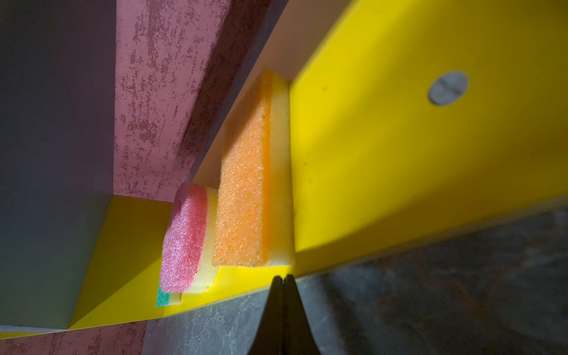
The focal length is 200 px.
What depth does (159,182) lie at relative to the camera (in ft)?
1.955

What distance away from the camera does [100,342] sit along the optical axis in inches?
21.53

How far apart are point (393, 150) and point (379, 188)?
1.4 centimetres

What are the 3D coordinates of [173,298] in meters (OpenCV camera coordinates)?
(-0.140, 0.157, 0.264)

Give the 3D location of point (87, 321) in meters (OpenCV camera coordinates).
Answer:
(-0.283, 0.206, 0.292)

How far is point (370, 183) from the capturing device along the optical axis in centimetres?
7.8

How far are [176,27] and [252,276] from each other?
329 millimetres

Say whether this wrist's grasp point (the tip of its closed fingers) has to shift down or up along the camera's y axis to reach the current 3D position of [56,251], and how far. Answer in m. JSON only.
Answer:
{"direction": "down", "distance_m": 0.027}

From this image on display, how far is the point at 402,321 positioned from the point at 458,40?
0.283 feet

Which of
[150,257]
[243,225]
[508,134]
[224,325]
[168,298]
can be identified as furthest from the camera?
[150,257]

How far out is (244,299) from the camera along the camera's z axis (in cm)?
15.5

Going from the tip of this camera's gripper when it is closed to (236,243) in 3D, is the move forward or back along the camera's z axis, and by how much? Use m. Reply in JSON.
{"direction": "forward", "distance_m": 0.020}

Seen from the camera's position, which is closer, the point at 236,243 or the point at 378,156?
the point at 378,156

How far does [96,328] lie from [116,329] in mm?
46

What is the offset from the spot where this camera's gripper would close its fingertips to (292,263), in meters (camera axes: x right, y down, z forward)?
(0.008, -0.005, 0.011)

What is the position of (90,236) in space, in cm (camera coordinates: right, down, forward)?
(-28.3, 9.0, 29.7)

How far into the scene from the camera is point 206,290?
19.2cm

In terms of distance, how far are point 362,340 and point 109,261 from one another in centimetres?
41.6

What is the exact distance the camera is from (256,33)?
1.009 feet

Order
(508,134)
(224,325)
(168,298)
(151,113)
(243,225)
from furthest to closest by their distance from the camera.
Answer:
(151,113) → (168,298) → (224,325) → (243,225) → (508,134)

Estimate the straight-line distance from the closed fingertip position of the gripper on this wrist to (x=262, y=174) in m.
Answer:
0.052

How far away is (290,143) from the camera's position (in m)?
0.124

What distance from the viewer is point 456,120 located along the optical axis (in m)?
0.059

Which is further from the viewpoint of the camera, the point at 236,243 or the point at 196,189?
the point at 196,189

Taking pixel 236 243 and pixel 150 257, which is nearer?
pixel 236 243

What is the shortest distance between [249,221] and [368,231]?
2.33 inches

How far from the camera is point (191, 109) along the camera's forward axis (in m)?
0.405
